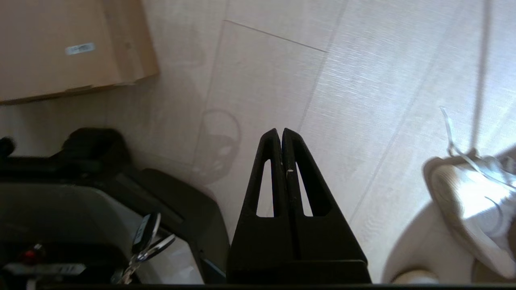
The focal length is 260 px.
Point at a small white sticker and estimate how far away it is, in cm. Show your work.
Position in the image: (85, 47)
Opposite edges: (65, 51), (95, 45)
Size in pixels = sqrt((95 - 65)**2 + (51 - 45)**2) = 31 px
Physical size ~ 4.9 cm
Depth = focal length * physical size / size in pixels = 260 * 4.9 / 31 = 41.1 cm
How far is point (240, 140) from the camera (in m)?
0.59
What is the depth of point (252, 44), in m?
0.53
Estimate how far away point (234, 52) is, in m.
0.53
